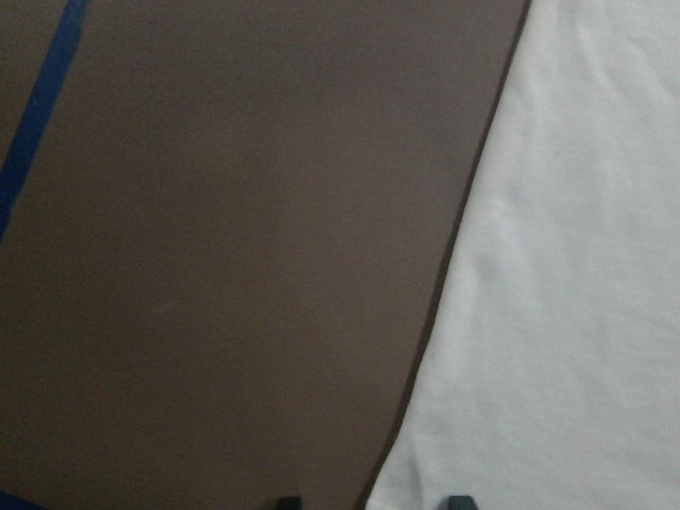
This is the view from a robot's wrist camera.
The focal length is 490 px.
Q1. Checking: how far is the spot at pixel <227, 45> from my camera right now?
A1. Somewhere near 0.173 m.

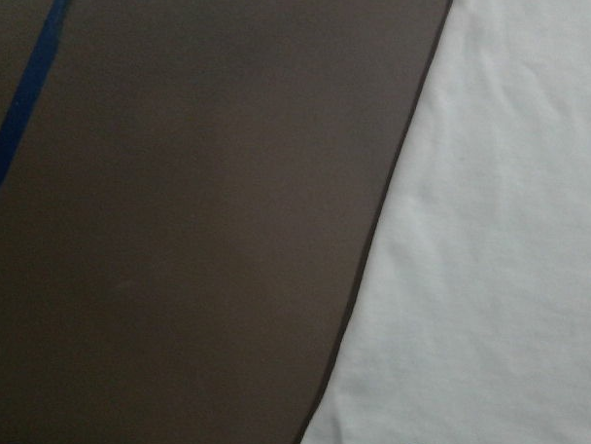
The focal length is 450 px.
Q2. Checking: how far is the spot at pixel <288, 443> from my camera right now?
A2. Somewhere near 0.165 m.

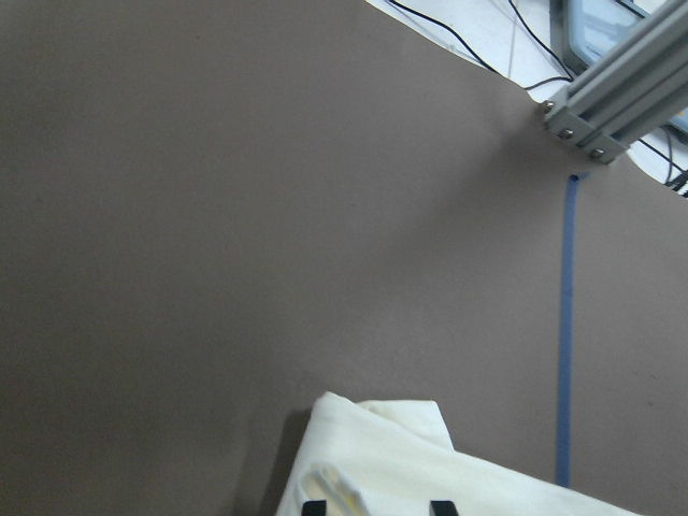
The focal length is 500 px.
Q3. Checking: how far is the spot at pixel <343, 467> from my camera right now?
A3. Somewhere near 0.211 m.

